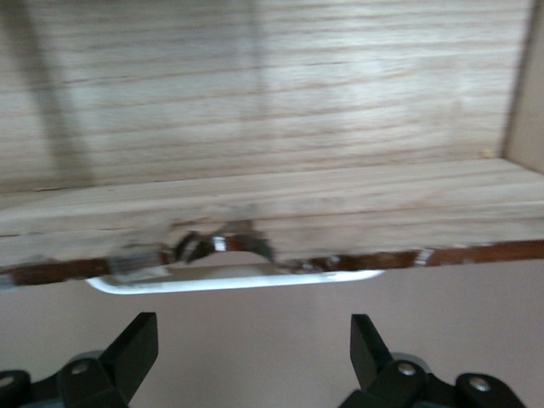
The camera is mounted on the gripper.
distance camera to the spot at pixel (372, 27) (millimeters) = 161
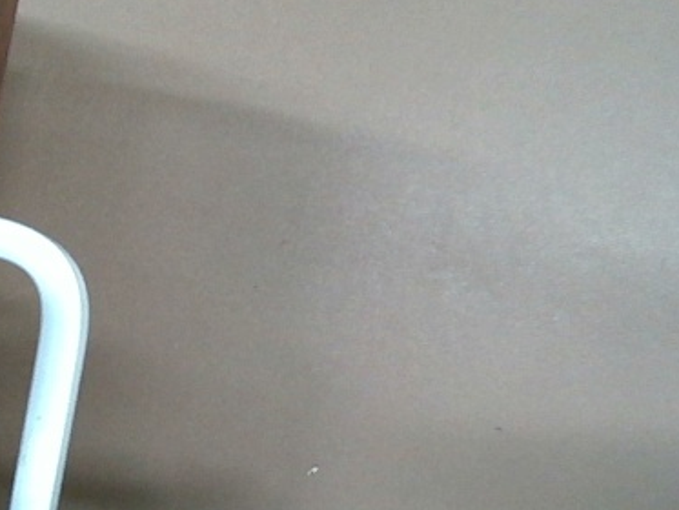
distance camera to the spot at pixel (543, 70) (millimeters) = 302
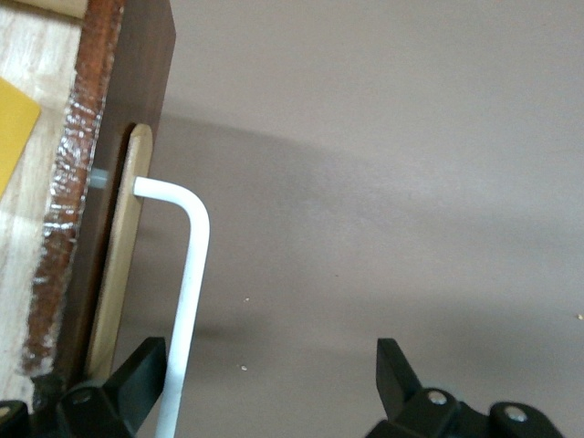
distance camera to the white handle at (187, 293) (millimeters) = 128
